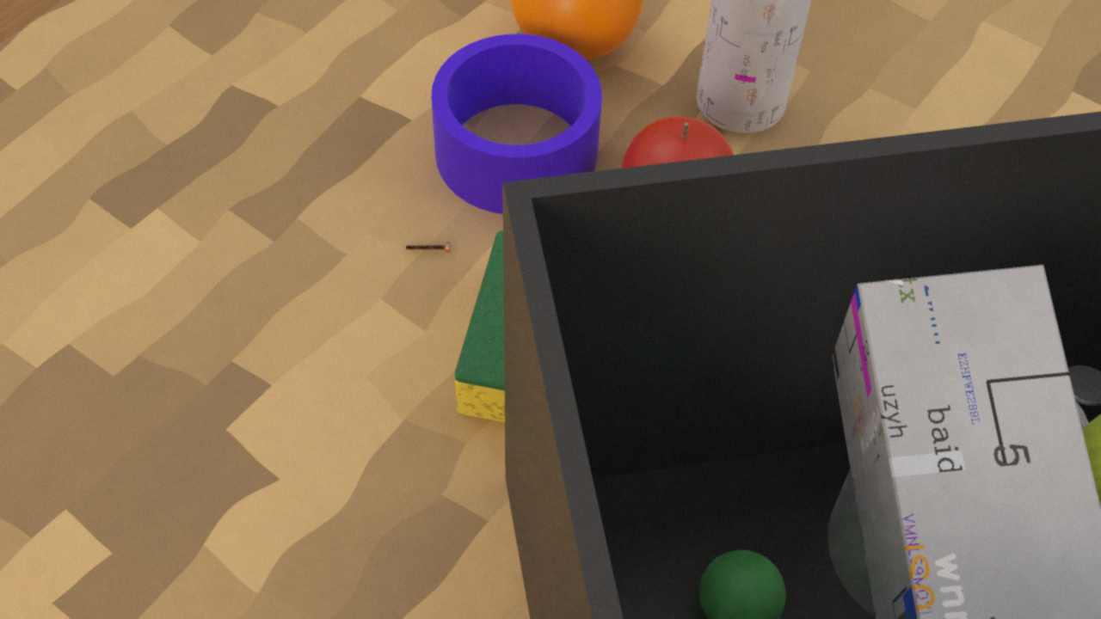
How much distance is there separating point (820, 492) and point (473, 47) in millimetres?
311

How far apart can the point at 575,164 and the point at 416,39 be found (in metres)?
0.160

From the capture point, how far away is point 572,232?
490mm

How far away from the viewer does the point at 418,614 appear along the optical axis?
612 millimetres

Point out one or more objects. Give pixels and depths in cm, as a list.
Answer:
- bolt (431, 247): 72.9 cm

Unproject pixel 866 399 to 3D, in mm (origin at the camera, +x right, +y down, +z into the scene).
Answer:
(114, 32, 486)

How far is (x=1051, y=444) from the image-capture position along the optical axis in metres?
0.453

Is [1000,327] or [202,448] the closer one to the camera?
[1000,327]

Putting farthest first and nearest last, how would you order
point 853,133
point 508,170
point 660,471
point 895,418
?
point 853,133 → point 508,170 → point 660,471 → point 895,418

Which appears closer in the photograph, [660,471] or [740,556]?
[740,556]

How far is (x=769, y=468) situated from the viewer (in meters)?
0.656

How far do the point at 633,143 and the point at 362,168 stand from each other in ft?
0.518

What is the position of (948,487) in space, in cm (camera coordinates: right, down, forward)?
(13.3, 5.9, 45.0)

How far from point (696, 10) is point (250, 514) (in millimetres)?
424

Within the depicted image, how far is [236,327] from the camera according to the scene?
701 mm

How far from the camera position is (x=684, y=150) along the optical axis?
70.3 centimetres

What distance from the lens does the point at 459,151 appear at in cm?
72.2

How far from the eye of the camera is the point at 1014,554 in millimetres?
441
